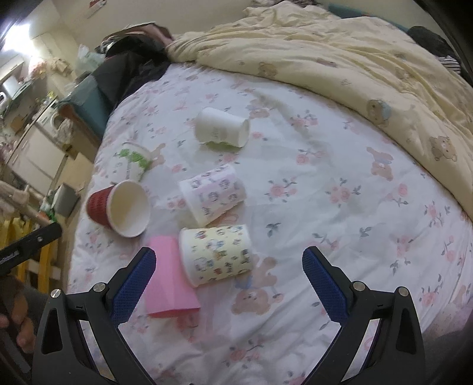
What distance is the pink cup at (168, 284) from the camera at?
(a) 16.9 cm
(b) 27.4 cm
a
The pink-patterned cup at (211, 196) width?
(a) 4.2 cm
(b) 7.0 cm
b
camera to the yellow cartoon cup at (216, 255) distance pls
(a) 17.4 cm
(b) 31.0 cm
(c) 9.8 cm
a
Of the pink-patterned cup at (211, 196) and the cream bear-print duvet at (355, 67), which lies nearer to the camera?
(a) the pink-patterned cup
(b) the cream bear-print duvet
a
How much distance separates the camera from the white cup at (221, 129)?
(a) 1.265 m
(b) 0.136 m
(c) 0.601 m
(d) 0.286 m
d
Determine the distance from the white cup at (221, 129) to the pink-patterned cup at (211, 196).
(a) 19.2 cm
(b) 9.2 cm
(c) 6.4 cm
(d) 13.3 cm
d
